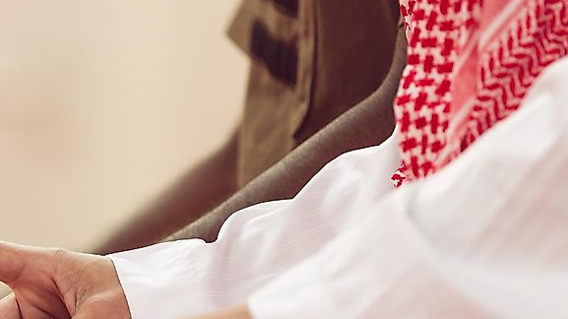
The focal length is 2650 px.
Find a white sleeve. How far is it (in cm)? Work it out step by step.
Location: (253, 243)
Edge pixels: (131, 308), (399, 162)
Span in pixels = √((399 − 131)² + (308 − 162)²) = 305 px
Actual span ≈ 16.0 cm
Depth = focal length × actual span ÷ span in pixels = 2650 × 16.0 ÷ 305 = 139.0 cm
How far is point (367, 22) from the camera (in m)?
1.646
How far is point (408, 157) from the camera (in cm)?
136.1
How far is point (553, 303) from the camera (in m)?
1.185
